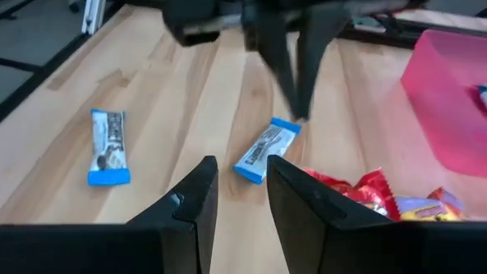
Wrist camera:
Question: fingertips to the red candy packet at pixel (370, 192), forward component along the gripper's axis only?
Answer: Only counting the approach direction, the red candy packet at pixel (370, 192) is forward of the fingertip plane by 3.7 in.

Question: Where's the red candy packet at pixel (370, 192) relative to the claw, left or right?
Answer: Relative to the end effector, the red candy packet at pixel (370, 192) falls on the right.

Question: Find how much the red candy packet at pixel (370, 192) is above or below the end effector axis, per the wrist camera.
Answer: In the wrist view, the vertical jog that puts the tool tip in line with the red candy packet at pixel (370, 192) is 3.0 in down.

